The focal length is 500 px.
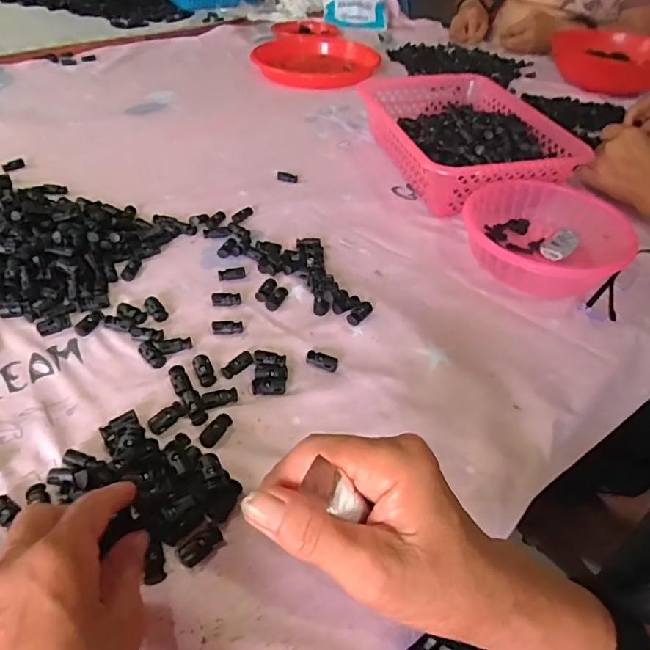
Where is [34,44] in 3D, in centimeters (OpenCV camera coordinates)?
(-58.1, -56.1, 99.8)

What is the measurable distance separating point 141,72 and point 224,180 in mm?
423

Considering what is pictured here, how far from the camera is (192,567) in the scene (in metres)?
0.305

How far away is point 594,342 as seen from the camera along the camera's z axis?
0.459 metres

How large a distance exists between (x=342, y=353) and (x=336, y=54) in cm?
79.0

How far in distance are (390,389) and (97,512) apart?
233mm

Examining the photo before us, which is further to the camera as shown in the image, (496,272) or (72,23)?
(72,23)

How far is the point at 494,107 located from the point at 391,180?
0.688 feet

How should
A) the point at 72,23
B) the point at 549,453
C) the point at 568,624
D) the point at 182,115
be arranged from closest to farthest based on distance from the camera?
the point at 568,624 < the point at 549,453 < the point at 182,115 < the point at 72,23

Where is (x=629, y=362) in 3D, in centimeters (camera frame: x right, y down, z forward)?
(28.0, 3.4, 45.9)

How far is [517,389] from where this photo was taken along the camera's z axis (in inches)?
16.26

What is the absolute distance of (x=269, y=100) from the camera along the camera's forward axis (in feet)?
2.789

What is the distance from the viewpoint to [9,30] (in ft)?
3.363

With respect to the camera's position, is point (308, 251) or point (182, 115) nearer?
point (308, 251)

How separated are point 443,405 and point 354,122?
0.546 m

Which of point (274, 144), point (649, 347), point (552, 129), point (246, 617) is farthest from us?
point (274, 144)

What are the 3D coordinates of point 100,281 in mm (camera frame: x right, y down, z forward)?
(-218, -42, 485)

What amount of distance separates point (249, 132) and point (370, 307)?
1.417ft

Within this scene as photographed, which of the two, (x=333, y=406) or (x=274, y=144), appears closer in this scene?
(x=333, y=406)

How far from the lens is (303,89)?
2.905ft

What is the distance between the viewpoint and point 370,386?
0.414 m

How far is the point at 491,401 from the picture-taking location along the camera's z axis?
0.405m

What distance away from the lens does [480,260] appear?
1.728ft
